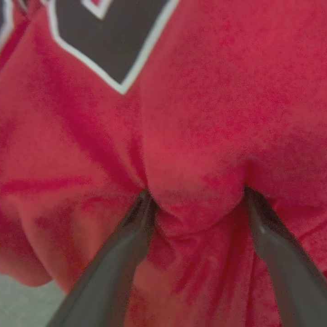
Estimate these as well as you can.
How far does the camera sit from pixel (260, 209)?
About 8.3 cm.

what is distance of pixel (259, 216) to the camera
8.1 cm.

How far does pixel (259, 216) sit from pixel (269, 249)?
Roughly 1.4 cm in a straight line.

